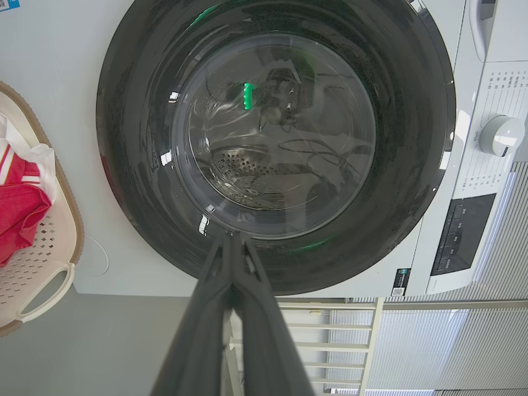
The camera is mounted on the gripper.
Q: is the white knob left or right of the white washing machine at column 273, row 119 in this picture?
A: right
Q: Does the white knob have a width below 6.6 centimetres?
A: yes
